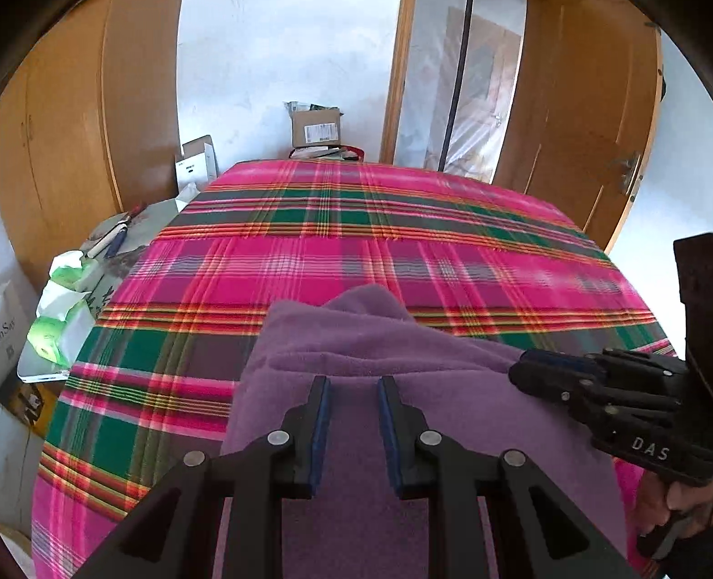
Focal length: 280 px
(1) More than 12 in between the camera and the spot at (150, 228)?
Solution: yes
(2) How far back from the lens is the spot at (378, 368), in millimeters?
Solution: It's about 132 mm away.
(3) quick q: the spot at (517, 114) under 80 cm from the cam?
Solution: no
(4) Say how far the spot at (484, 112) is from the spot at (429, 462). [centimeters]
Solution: Roughly 187.1 cm.
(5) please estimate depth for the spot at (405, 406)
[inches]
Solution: I'd estimate 3.6 in.
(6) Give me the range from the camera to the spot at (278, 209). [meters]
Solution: It's 0.330 m away.
